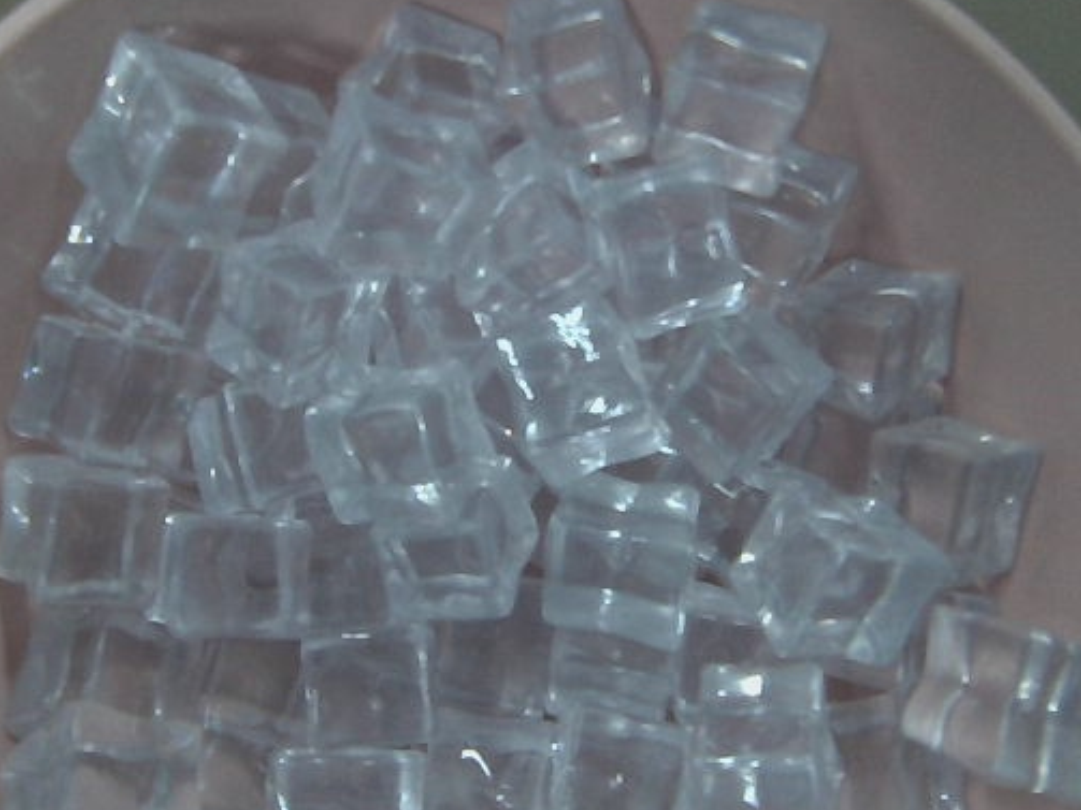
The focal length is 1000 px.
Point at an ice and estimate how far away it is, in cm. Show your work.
Pixel: (574, 67)
Opposite edges: (501, 91), (649, 62)
Apparent size = √((649 - 501)² + (91 - 62)²) = 151 px
Actual size ≈ 2.4 cm
Depth = focal length × actual size / apparent size = 1000 × 2.4 / 151 = 15.9 cm
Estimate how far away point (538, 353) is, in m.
0.165
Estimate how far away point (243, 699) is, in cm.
16.8
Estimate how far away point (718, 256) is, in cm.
16.5
